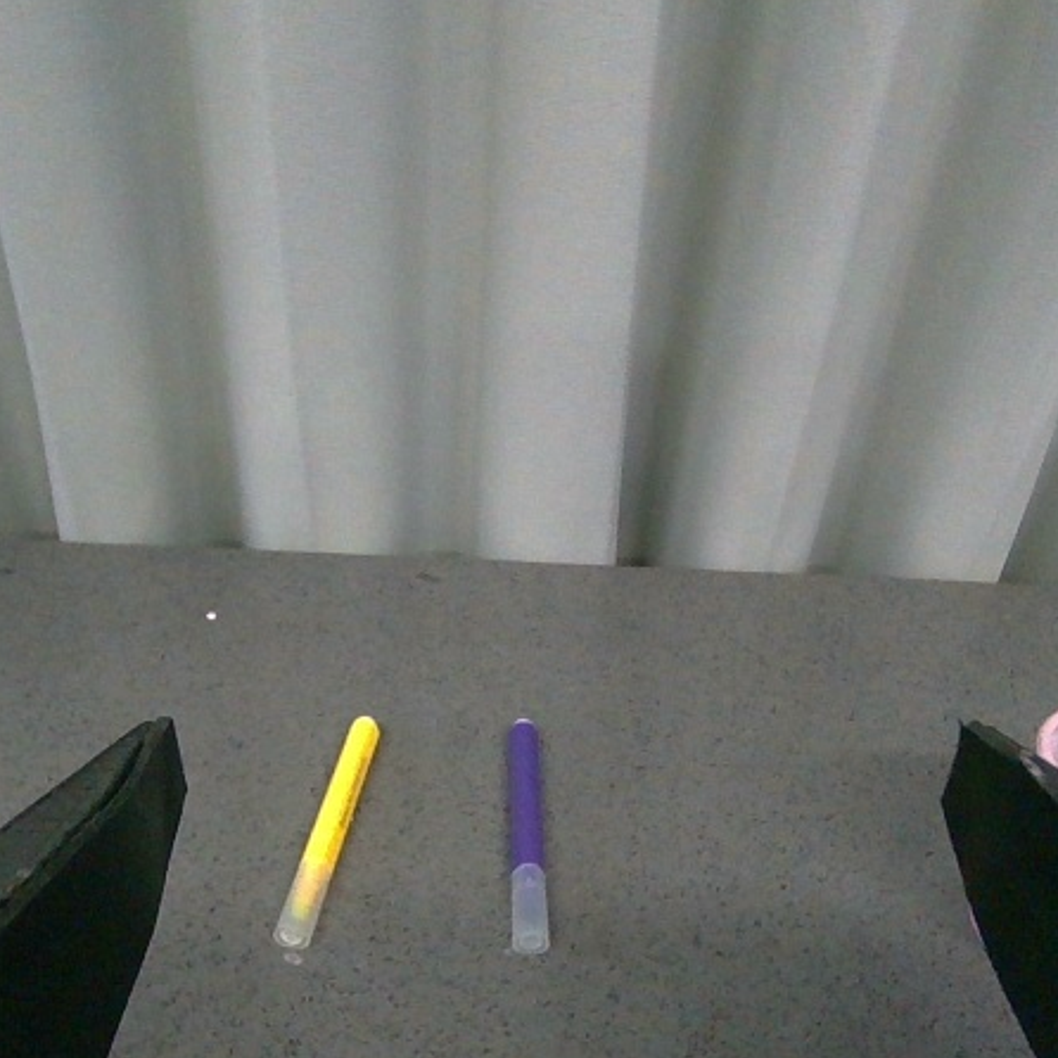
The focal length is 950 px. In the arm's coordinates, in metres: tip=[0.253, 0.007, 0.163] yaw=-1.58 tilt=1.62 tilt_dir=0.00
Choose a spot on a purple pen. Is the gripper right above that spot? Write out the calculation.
Purple pen: at (525, 831)
Spot straight below the gripper: below the image
Gap right in the image ≈ 0.024 m
Gap up in the image ≈ 0.252 m
Image right, in the arm's axes = (cos(yaw), sin(yaw)) = (cos(-1.58), sin(-1.58)) = (-0.009, -1.000)
Image up, in the arm's axes = (-sin(yaw), cos(yaw)) = (1.000, -0.009)
Move = gap right * image right + gap up * image up = 0.024 * (-0.009, -1.000) + 0.252 * (1.000, -0.009) = (0.252, -0.026) m
Goal = tip + move = (0.253, 0.007) + (0.252, -0.026) = (0.505, -0.019) m
Distance to move = sqrt(0.252^2 + (-0.026)^2) = 0.253 m
Lined up (within 0.02 m)? 0.253 >= 0.02, so no
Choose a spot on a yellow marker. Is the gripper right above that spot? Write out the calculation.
Yellow marker: at (328, 826)
Spot straight below the gripper: below the image
Gap right in the image ≈ -0.067 m
Gap up in the image ≈ 0.250 m
Image right, in the arm's axes = (cos(yaw), sin(yaw)) = (cos(-1.58), sin(-1.58)) = (-0.009, -1.000)
Image up, in the arm's axes = (-sin(yaw), cos(yaw)) = (1.000, -0.009)
Move = gap right * image right + gap up * image up = -0.067 * (-0.009, -1.000) + 0.250 * (1.000, -0.009) = (0.251, 0.065) m
Goal = tip + move = (0.253, 0.007) + (0.251, 0.065) = (0.504, 0.072) m
Distance to move = sqrt(0.251^2 + 0.065^2) = 0.259 m
Lined up (within 0.02 m)? 0.259 >= 0.02, so no
